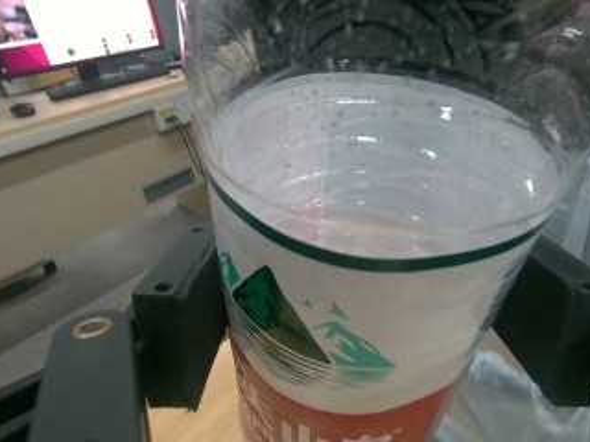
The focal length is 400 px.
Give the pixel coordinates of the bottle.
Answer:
(375, 249)

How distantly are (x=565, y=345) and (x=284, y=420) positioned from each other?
0.175ft

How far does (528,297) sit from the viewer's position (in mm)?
79

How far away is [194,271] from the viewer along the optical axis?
3.02 inches

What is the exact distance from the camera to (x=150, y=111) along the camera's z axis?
4.738ft

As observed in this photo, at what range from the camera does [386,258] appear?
0.171 ft

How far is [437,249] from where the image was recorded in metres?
0.052

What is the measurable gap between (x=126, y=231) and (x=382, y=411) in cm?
222.9

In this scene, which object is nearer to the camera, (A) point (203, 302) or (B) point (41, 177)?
(A) point (203, 302)

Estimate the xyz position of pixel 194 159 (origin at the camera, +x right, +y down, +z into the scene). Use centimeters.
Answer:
(-40.1, -24.8, 162.8)

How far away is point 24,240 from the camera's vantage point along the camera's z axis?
1301mm

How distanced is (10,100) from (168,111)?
1.957ft

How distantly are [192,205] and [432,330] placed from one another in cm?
219.8

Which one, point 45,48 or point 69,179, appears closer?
point 69,179

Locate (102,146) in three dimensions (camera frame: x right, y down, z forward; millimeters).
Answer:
(-647, -252, 1376)

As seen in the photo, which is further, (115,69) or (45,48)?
(115,69)

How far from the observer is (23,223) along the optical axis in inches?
50.43

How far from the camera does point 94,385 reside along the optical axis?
55 mm
